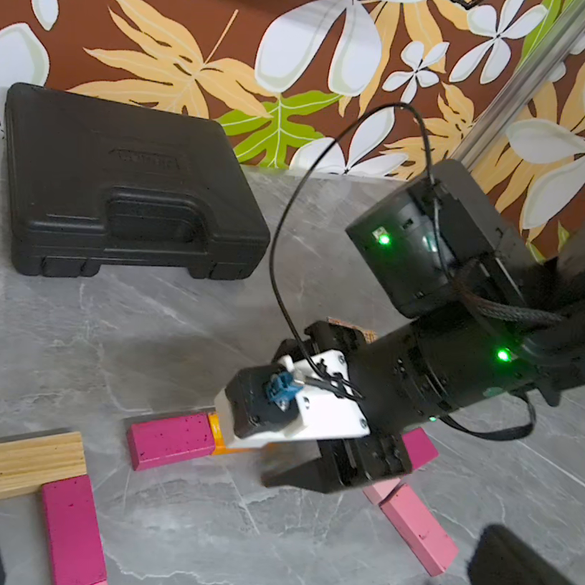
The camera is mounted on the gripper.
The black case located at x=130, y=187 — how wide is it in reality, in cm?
22.7 centimetres.
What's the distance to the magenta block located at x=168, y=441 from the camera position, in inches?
13.8 inches.
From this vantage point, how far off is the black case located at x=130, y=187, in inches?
16.8 inches.
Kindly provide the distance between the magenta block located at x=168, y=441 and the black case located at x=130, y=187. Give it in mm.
207 millimetres.
